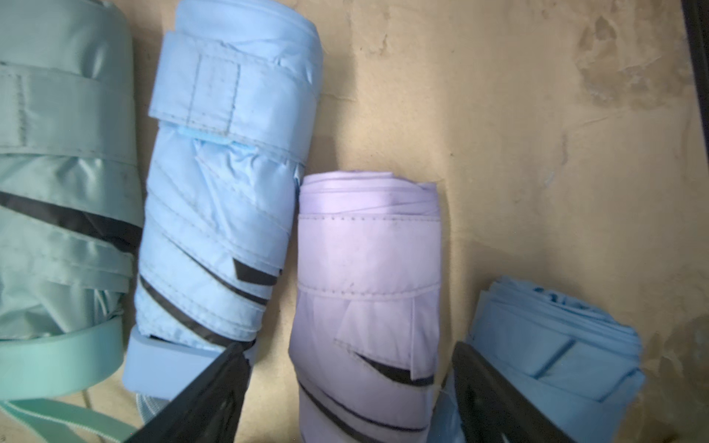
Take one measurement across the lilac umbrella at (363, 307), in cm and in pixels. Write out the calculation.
Physical size ≈ 6.0 cm
Endpoints: (296, 306), (439, 310)
Size in the image = √((439 - 296)² + (310 - 306)²) = 143 px
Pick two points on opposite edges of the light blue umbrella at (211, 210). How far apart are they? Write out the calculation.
Physical size ≈ 5.6 cm
Endpoints: (147, 198), (291, 225)
Size in the image = √((291 - 147)² + (225 - 198)²) = 147 px
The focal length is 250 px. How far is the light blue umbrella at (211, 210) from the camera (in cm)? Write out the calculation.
Depth = focal length · physical size / size in the image = 250 · 5.6 / 147 = 9.5 cm
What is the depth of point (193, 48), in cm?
9.0
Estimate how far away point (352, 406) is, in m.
0.09
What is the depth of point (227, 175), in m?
0.09
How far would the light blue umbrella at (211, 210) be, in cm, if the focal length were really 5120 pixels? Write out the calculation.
Depth = focal length · physical size / size in the image = 5120 · 5.6 / 147 = 195.0 cm
